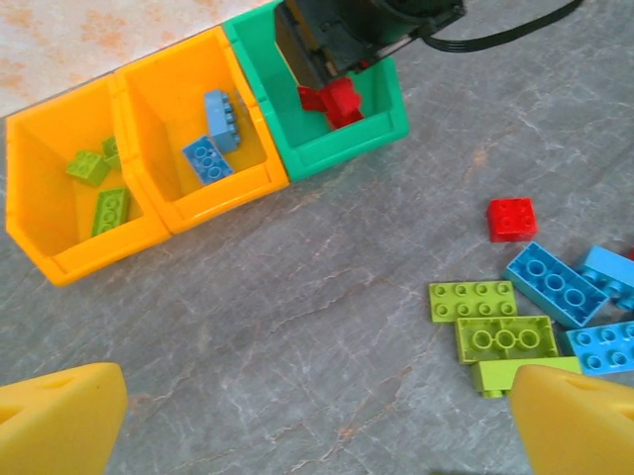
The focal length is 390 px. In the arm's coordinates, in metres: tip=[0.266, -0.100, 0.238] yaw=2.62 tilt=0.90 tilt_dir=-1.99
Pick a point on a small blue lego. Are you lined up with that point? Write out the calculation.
Small blue lego: pixel (205, 158)
Going straight down, the gripper lands at: (362, 410)
Error right in the image: about -0.143 m
Error up in the image: about 0.235 m
Image right, in the arm's axes = (cos(yaw), sin(yaw)) = (cos(2.62), sin(2.62)) = (-0.867, 0.498)
Image up, in the arm's axes = (-sin(yaw), cos(yaw)) = (-0.498, -0.867)
Move = error right * image right + error up * image up = -0.143 * (-0.867, 0.498) + 0.235 * (-0.498, -0.867) = (0.007, -0.275) m
New position = tip + move = (0.266, -0.100) + (0.007, -0.275) = (0.273, -0.375) m
Length of the move = sqrt(0.007^2 + (-0.275)^2) = 0.275 m
Lined up (within 0.02 m)? 0.275 >= 0.02, so no
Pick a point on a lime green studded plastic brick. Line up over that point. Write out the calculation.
Lime green studded plastic brick: pixel (454, 301)
Going straight down, the gripper lands at: (362, 410)
Error right in the image: about 0.077 m
Error up in the image: about 0.078 m
Image right, in the arm's axes = (cos(yaw), sin(yaw)) = (cos(2.62), sin(2.62)) = (-0.867, 0.498)
Image up, in the arm's axes = (-sin(yaw), cos(yaw)) = (-0.498, -0.867)
Move = error right * image right + error up * image up = 0.077 * (-0.867, 0.498) + 0.078 * (-0.498, -0.867) = (-0.106, -0.029) m
New position = tip + move = (0.266, -0.100) + (-0.106, -0.029) = (0.160, -0.129) m
Length of the move = sqrt((-0.106)^2 + (-0.029)^2) = 0.110 m
Lined up to begin with (within 0.02 m)? 0.110 >= 0.02, so no
